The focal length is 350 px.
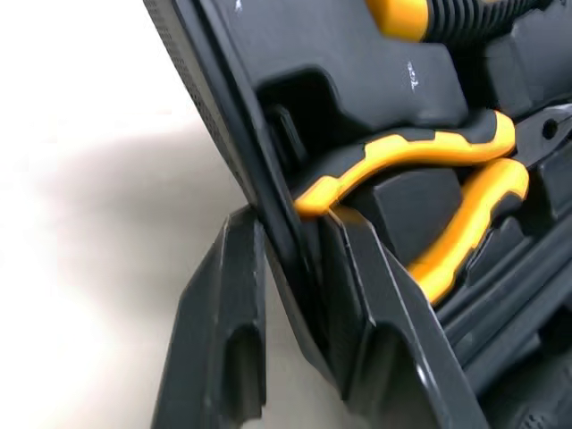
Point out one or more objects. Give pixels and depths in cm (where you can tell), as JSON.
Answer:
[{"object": "case lid", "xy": [206, 80], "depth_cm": 7.1}, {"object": "pale table", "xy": [80, 179]}]

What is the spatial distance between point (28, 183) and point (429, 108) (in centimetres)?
16.8

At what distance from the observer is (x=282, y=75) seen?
0.083 meters

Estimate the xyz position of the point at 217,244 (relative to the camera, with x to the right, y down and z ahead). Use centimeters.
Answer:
(-1.4, 0.6, 7.2)

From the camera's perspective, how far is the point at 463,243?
10.5 centimetres

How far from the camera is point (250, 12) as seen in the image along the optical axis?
79 mm

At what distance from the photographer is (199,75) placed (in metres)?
0.073

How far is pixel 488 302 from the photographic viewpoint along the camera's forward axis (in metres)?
0.107

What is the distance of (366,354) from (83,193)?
0.481 ft

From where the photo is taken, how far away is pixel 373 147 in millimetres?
92

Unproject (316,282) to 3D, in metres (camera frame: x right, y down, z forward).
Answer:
(0.007, 0.016, 0.081)

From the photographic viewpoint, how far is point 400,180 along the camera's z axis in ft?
0.330

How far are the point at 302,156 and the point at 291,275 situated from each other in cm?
3.2

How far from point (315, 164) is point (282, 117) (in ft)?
0.048

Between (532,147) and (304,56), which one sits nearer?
(304,56)

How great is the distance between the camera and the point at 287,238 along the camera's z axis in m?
0.080

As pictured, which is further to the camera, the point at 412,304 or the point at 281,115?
the point at 281,115

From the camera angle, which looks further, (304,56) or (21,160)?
(21,160)
